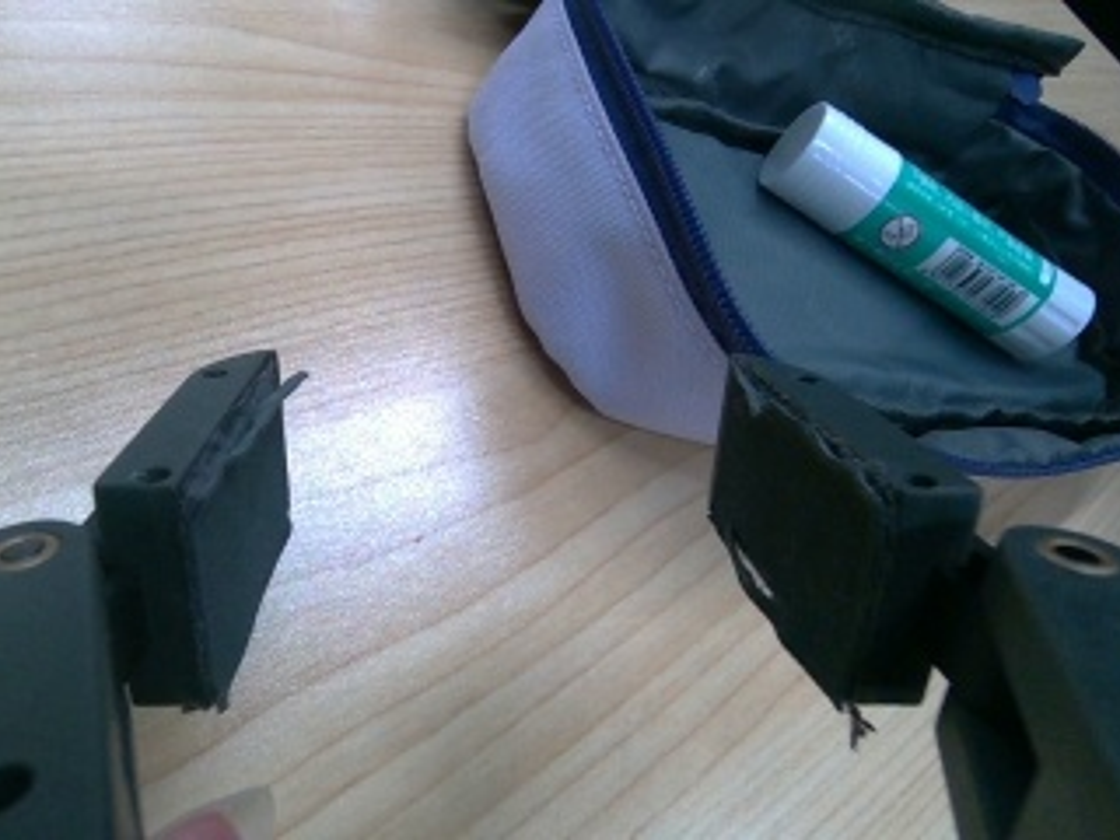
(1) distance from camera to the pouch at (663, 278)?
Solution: Approximately 12.8 centimetres
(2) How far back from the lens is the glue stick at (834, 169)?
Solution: Approximately 20.0 centimetres
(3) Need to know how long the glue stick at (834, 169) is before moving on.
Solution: Approximately 9.8 centimetres
